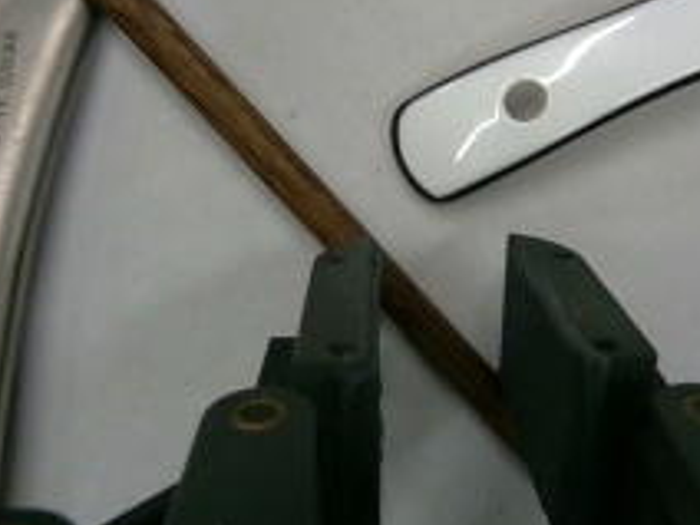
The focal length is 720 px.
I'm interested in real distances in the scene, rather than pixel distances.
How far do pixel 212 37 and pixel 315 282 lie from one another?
54mm

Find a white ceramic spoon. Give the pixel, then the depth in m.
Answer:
(678, 37), 0.103 m

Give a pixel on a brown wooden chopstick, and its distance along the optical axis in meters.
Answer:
[229,123], 0.116 meters

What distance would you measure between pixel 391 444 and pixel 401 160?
0.044 m

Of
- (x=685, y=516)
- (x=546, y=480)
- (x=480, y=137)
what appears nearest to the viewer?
(x=685, y=516)

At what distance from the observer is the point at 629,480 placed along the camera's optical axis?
0.073 metres

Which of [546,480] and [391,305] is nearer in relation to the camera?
[546,480]

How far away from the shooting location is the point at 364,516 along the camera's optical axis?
0.239ft

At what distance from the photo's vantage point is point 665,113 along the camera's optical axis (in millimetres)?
116

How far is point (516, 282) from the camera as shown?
89 mm

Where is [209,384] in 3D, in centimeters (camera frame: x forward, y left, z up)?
(11.2, 2.2, -1.9)

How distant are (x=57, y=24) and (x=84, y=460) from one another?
0.222 feet

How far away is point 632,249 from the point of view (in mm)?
114

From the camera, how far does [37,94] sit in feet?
0.368

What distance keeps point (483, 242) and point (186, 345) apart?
0.050 m

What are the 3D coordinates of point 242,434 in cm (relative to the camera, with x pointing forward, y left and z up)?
(6.5, 1.0, -1.5)

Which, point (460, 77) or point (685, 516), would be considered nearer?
point (685, 516)

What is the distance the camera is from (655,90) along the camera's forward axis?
104mm

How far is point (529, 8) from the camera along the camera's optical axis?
0.118 metres
